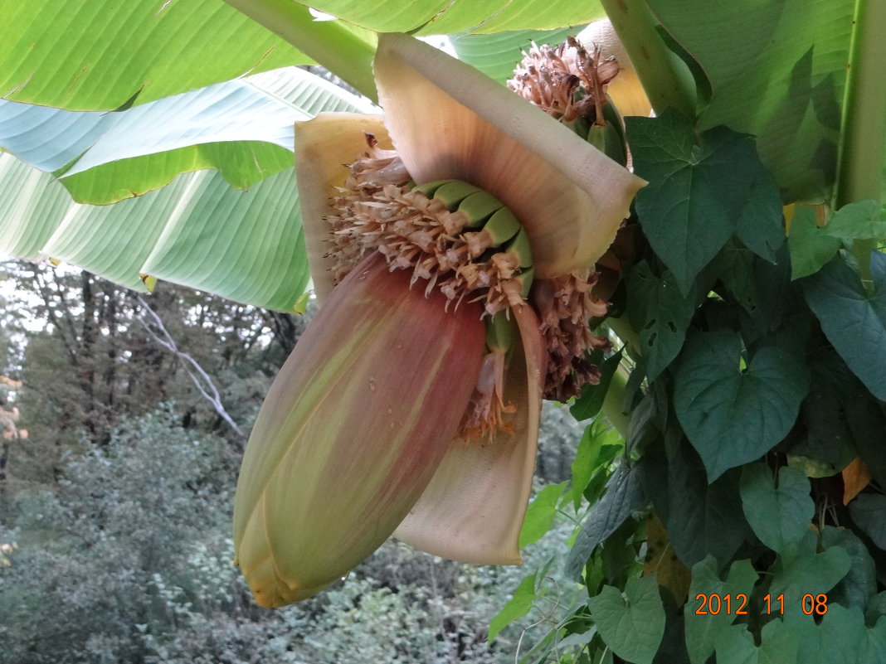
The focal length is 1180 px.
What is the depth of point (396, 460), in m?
0.608
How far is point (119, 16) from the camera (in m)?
0.882
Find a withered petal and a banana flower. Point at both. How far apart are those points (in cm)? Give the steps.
Withered petal: pixel (503, 152), depth ≈ 63.6 cm
Banana flower: pixel (425, 327), depth ≈ 63.6 cm
Difference in the image plane ≈ 10.4 cm
Depth difference = 63.6 - 63.6 = 0.0 cm
Distance = √(difference in the image plane² + depth difference²) = √(10.4² + 0.0²) = 10.4 cm
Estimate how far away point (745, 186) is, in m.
0.667
